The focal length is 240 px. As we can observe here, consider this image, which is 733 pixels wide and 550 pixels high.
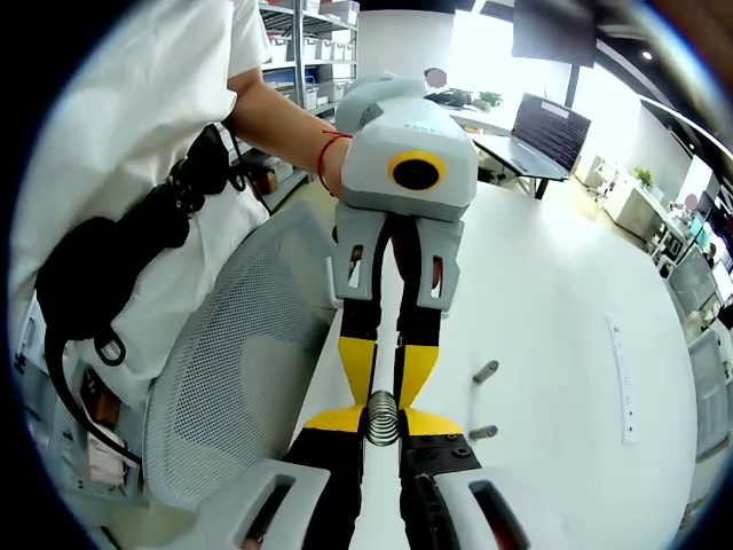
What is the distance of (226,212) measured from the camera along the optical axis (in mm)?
208

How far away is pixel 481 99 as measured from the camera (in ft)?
6.589

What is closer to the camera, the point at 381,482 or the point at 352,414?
the point at 352,414

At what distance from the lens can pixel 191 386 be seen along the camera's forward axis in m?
0.190

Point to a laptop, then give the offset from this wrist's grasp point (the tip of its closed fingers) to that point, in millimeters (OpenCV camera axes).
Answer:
(549, 132), offset (607, -632, 432)

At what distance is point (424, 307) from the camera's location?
5.52 inches

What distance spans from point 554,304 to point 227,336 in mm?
549

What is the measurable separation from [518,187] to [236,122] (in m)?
2.406

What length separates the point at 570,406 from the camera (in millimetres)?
268

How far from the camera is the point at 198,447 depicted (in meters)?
0.156

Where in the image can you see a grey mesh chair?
(228, 368)

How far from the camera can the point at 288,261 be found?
0.333m

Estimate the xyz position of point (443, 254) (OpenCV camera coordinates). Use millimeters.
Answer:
(41, -24, 146)

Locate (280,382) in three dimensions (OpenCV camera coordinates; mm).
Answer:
(-133, 122, 299)

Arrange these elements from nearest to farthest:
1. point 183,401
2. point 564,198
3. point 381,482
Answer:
point 183,401 < point 381,482 < point 564,198

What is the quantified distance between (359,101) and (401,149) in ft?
0.136

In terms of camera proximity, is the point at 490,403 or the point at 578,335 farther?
the point at 578,335

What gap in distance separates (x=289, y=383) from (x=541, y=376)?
1.256ft

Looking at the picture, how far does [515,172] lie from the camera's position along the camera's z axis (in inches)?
21.88
